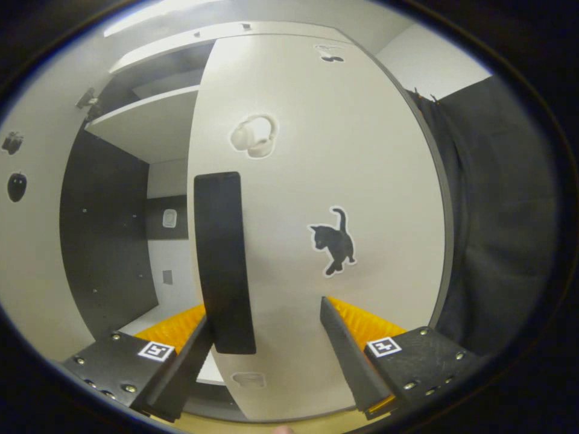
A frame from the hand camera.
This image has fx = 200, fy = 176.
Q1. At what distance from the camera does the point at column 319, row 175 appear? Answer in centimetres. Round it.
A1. 15 cm

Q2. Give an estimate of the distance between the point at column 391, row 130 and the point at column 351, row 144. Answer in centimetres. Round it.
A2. 6 cm

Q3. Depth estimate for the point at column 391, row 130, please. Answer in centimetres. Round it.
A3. 17 cm

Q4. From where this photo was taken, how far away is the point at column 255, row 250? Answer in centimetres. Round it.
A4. 14 cm

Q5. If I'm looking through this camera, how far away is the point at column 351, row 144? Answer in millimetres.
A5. 160 mm

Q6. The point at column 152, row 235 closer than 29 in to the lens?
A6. Yes

